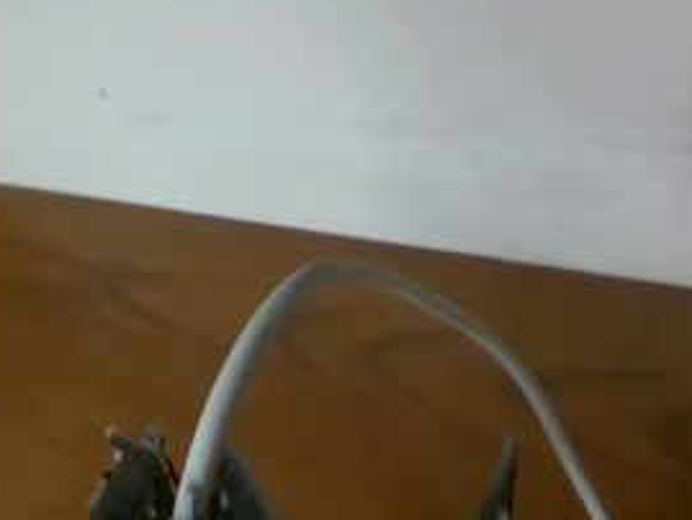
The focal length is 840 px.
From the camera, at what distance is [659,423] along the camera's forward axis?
0.583 meters

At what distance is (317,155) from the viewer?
2.203 feet

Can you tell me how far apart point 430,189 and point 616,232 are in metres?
0.127

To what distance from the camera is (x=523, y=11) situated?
1.590ft

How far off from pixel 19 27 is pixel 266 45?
254 millimetres

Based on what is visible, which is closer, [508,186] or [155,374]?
[508,186]

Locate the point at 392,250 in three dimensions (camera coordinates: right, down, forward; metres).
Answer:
(0.035, -0.008, 0.728)

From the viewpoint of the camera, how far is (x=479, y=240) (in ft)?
2.238

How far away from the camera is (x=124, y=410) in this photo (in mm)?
711

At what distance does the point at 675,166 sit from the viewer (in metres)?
0.541

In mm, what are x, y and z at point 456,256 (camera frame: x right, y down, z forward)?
(84, -4, 709)

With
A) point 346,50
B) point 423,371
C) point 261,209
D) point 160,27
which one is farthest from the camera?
point 261,209

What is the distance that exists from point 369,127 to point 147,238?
316mm

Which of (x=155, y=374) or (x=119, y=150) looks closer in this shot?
(x=155, y=374)

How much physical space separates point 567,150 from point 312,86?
174 millimetres

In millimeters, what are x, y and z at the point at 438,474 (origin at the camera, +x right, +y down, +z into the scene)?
(58, 145, 600)

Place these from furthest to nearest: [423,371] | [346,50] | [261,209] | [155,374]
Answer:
[261,209] > [155,374] > [423,371] > [346,50]

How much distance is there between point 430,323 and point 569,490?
159 millimetres

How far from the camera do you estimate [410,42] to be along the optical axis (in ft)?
1.753

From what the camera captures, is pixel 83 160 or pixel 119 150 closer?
pixel 119 150

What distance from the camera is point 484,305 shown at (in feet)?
2.204

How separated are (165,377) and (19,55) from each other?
32.4 cm

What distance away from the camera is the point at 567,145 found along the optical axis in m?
0.559
